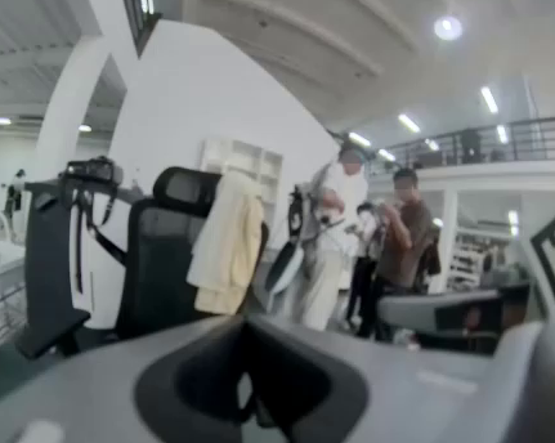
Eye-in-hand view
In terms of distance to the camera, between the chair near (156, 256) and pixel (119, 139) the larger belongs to pixel (119, 139).
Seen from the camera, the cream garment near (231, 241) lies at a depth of 0.59 m.
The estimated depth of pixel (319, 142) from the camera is 2.79 m.
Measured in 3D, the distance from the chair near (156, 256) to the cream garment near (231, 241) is 0.29 m.
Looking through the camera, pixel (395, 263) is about 1.22 m away.
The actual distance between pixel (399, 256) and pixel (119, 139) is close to 2.84 m.
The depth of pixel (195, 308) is 0.62 m.
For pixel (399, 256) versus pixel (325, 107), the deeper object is pixel (325, 107).
